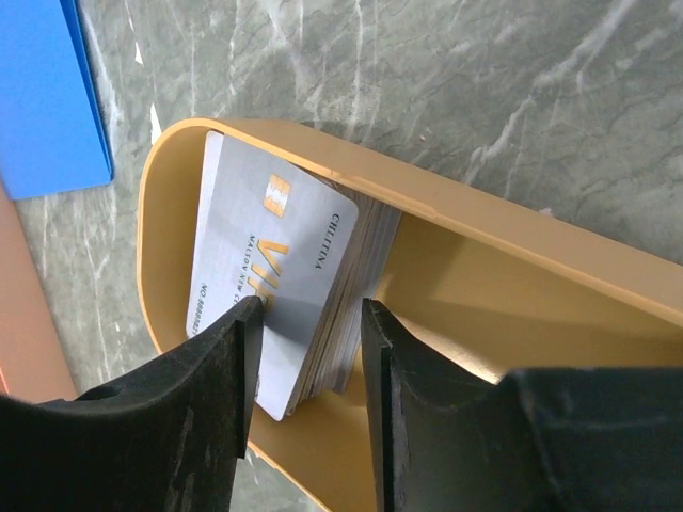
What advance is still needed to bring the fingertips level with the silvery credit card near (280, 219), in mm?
14
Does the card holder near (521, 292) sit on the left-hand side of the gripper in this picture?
No
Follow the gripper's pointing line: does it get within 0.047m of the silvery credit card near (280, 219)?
Yes
